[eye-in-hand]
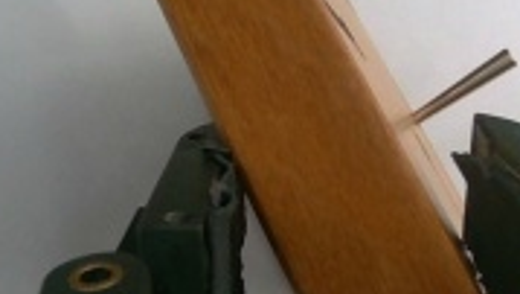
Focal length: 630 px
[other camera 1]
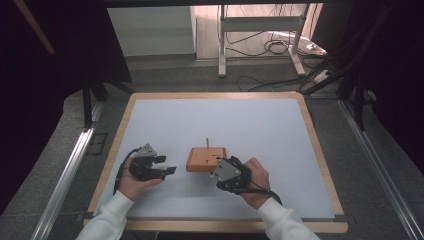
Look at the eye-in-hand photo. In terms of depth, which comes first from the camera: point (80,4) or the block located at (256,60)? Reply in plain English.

The closer one is the block located at (256,60).

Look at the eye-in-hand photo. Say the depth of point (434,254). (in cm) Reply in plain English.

Roughly 8.0 cm.

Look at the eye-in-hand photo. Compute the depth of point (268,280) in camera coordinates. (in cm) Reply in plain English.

Around 20.2 cm.

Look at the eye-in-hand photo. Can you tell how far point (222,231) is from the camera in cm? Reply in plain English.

It's 7.8 cm away.

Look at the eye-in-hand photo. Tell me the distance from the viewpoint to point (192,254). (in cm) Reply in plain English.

7.3 cm, roughly.

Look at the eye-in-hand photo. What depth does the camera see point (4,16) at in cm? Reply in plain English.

It's roughly 20.4 cm from the lens.

